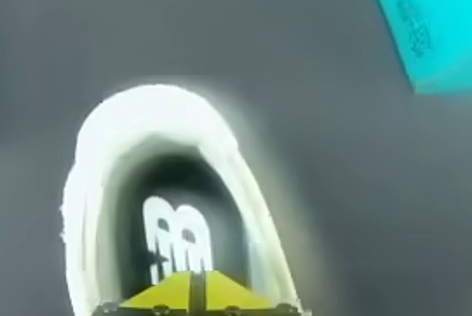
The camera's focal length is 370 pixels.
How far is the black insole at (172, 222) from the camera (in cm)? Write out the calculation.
Physical size ≈ 5.1 cm
Endpoints: (119, 229), (239, 215)
Apparent size = √((239 - 119)² + (229 - 215)²) = 121 px
Distance from the camera = focal length × physical size / apparent size = 370 × 5.1 / 121 = 15.6 cm
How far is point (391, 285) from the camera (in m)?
0.210
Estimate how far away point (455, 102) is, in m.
0.252
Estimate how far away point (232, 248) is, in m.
0.149
